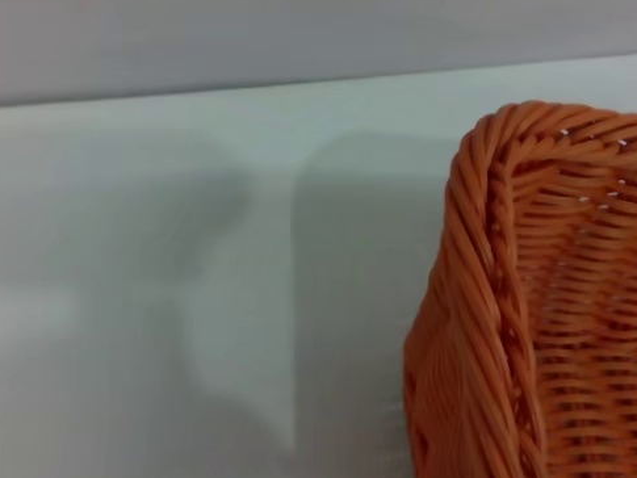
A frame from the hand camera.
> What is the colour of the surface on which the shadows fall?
White to pale grey
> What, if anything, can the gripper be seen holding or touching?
No gripper is visible in the photo, so nothing can be seen being held or touched by it.
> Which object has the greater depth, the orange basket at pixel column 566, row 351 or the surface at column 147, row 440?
orange basket at pixel column 566, row 351
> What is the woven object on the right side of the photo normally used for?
It is a basket, which is normally used for holding or carrying items.
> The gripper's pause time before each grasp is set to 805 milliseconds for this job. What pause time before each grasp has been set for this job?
The pause time before each grasp is set to 805 milliseconds.
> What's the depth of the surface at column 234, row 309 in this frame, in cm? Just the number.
27.0
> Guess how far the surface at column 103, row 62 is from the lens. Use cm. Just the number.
26.5
